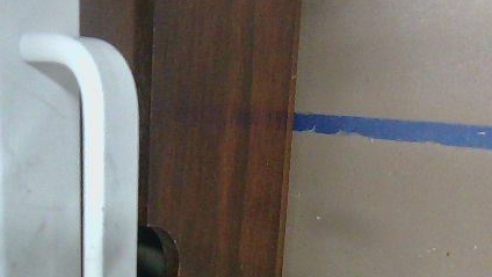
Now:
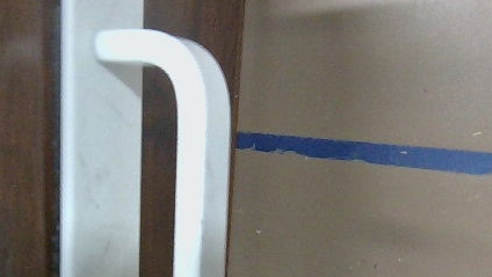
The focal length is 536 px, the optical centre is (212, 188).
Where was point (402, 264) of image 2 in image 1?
[477, 252]
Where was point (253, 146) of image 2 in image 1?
[313, 128]
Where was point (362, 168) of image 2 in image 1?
[435, 150]
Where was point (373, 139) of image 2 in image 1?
[447, 119]
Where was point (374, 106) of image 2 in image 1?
[449, 83]
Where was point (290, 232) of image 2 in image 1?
[353, 218]
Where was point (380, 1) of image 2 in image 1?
out of view
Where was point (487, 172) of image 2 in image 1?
out of view
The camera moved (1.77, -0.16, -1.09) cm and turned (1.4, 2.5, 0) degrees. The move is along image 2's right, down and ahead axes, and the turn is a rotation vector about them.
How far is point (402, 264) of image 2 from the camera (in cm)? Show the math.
Match in image 1: (477, 252)
Lens distortion: small
With the camera's turn undone = (477, 252) rotated by (-1.4, -2.5, 0) degrees = (449, 264)
Disparity in x = 449 - 402 = 47 px
Pixels from centre = 449 - 212 = 237 px
Depth = (focal length * move right - pixels from centre * move ahead) / disparity = (536 * 1.77 - 237 * (-1.09)) / 47 = (948.72 - (-258.33)) / 47 = 1207.05 / 47 = 25.7 cm
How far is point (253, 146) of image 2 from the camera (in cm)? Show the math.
Match in image 1: (313, 128)
Lens distortion: small
With the camera's turn undone = (313, 128) rotated by (-1.4, -2.5, 0) degrees = (289, 142)
Disparity in x = 289 - 253 = 36 px
Pixels from centre = 289 - 212 = 77 px
Depth = (focal length * move right - pixels from centre * move ahead) / disparity = (536 * 1.77 - 77 * (-1.09)) / 36 = (948.72 - (-83.93)) / 36 = 1032.65 / 36 = 28.7 cm
